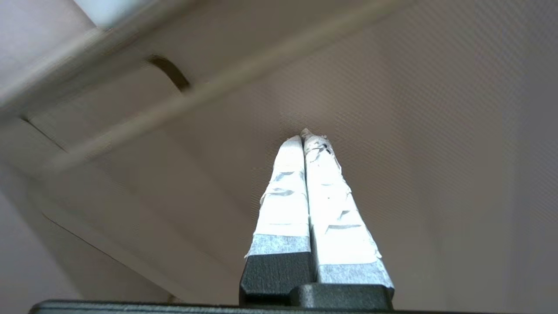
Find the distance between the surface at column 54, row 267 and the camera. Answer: The surface at column 54, row 267 sits about 90 cm away.
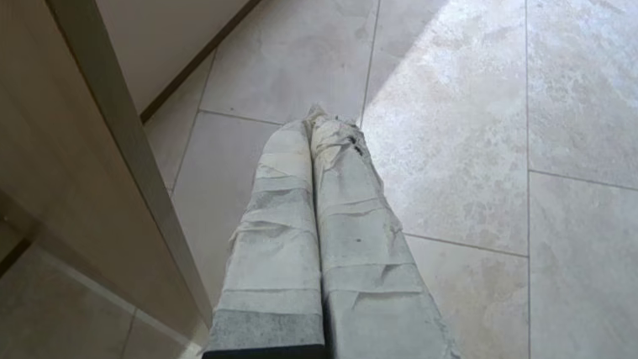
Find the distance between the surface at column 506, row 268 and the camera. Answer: The surface at column 506, row 268 sits about 101 cm away.
